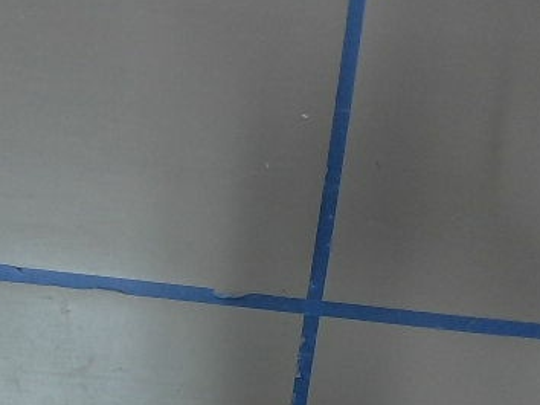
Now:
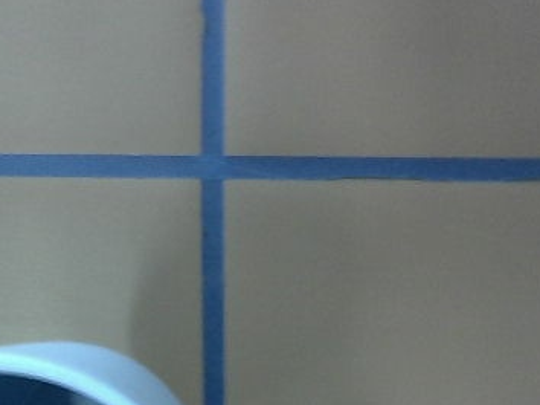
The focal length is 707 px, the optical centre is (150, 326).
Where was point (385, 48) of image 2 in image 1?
out of view
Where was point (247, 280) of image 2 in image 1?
[379, 20]
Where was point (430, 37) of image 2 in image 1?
out of view
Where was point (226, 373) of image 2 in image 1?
[356, 88]
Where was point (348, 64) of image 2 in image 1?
out of view
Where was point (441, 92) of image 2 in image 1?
out of view
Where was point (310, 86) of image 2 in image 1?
out of view
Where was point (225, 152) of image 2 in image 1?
out of view
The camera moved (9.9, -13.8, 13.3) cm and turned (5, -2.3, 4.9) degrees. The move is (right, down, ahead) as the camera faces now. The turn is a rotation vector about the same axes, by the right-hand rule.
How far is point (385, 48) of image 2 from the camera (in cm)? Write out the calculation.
Match in image 1: out of view, so can't triangulate
Estimated depth ~ 29.4 cm
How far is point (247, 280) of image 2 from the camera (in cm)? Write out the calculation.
Match in image 1: (379, 20)
Lens distortion: small
Corrected for the turn = (379, 20) rotated by (-5, 2.3, -4.9) degrees = (378, 68)
Disparity in y = 68 - 280 = -212 px
Pixels from centre = 68 - 326 = -258 px
Depth = (focal length * move down - pixels from centre * move ahead) / disparity = (707 * (-13.8) - (-258) * 13.3) / (-212) = (-9756.6 - (-3431.4)) / (-212) = -6325.2 / (-212) = 29.8 cm
